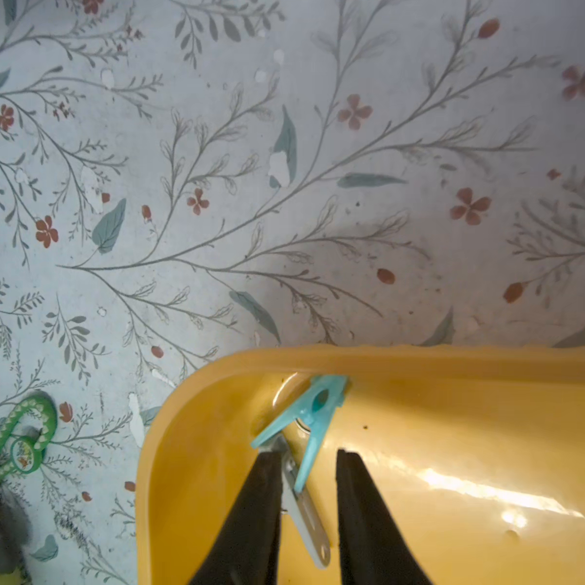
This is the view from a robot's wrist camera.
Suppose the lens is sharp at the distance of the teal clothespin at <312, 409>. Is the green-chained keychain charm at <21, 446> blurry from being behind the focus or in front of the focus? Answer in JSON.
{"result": "behind the focus"}
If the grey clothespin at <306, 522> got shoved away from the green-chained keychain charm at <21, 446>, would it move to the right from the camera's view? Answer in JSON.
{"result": "yes"}
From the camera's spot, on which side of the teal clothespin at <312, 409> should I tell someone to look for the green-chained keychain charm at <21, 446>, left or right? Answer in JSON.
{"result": "left"}
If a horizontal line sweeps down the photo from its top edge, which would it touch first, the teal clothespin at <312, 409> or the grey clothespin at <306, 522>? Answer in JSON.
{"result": "the teal clothespin"}
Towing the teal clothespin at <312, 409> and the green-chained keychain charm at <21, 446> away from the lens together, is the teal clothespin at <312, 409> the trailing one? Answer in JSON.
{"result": "yes"}
